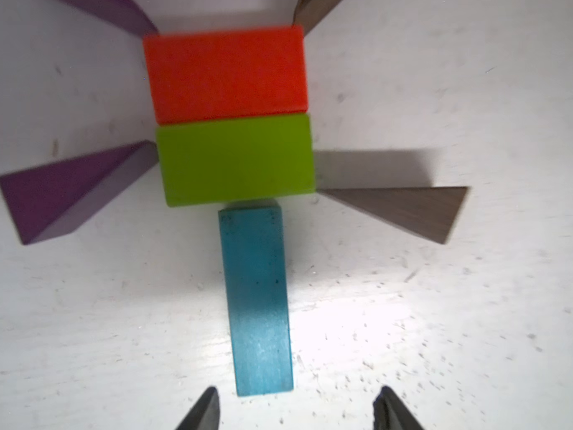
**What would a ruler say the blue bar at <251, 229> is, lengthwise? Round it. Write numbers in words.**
Nine centimetres.

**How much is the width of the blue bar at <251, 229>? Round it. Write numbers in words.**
Three centimetres.

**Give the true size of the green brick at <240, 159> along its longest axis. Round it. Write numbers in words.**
Six centimetres.

